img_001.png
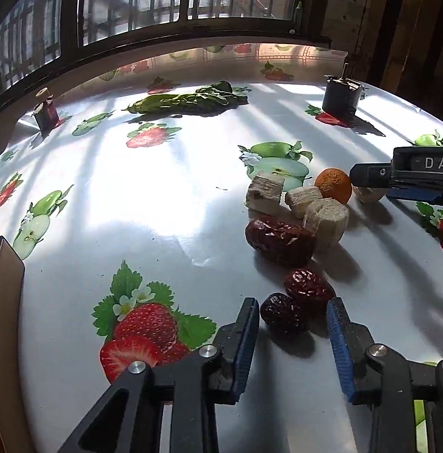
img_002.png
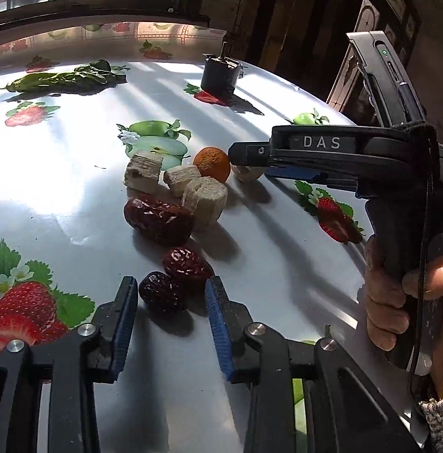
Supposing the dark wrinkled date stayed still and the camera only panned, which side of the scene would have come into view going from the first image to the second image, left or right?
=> right
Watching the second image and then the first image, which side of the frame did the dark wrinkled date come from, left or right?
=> left
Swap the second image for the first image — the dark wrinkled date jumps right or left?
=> right
